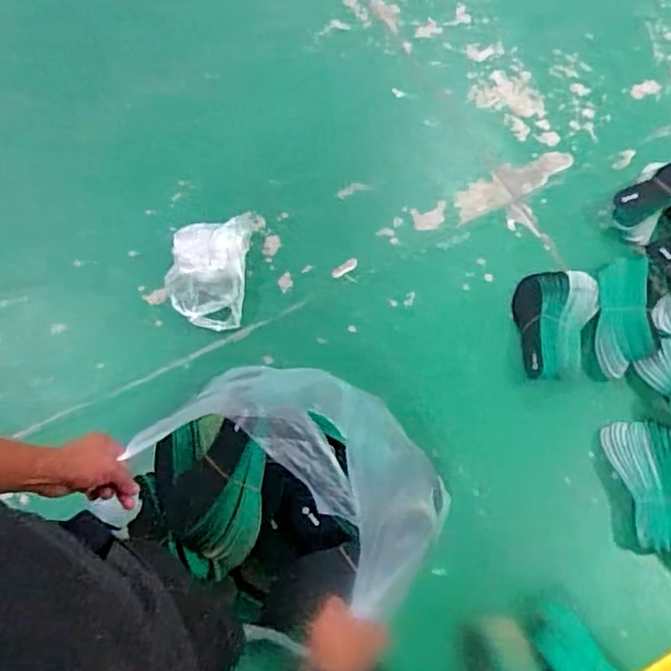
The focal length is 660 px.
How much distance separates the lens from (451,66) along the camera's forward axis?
6.602ft

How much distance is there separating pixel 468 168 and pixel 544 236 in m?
0.295

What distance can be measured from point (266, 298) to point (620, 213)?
0.958m

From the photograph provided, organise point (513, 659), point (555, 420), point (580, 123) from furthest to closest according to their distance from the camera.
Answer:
point (580, 123), point (555, 420), point (513, 659)

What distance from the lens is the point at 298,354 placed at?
1633 millimetres

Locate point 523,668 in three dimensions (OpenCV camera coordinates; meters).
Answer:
(0.356, 0.632, 1.244)

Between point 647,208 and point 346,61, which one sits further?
point 346,61

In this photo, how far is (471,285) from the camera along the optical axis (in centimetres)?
167.7

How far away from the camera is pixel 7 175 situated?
1872 millimetres

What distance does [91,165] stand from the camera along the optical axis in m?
1.962

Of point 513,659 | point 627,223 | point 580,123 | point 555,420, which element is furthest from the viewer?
point 580,123

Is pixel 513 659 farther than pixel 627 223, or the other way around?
pixel 627 223

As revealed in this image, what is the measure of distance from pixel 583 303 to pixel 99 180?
138.7 centimetres

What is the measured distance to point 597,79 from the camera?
6.552 feet

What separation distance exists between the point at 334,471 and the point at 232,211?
99.9cm

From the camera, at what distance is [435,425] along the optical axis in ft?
5.138

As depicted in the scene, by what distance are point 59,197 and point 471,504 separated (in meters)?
1.400

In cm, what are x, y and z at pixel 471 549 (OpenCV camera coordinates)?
(28.9, 45.4, 139.5)

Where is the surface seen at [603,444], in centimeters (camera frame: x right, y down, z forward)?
(61.6, 25.0, 150.4)

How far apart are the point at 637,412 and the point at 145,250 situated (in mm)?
1287

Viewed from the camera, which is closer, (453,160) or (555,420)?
(555,420)

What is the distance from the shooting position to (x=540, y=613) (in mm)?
1307

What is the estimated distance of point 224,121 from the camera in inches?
80.60
